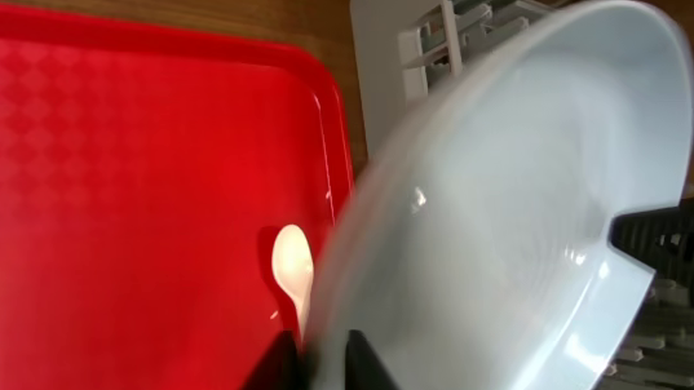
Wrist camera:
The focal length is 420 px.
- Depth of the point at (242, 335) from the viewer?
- I'd say 0.283 metres.
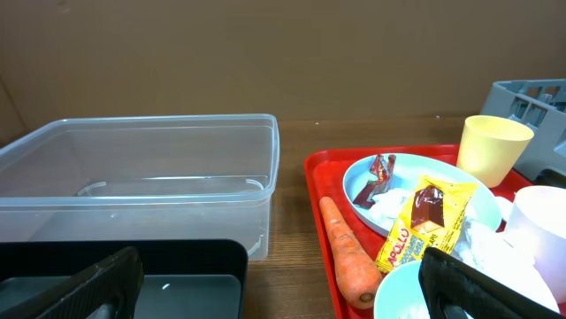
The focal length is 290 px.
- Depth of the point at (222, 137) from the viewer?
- I'd say 0.409 metres.
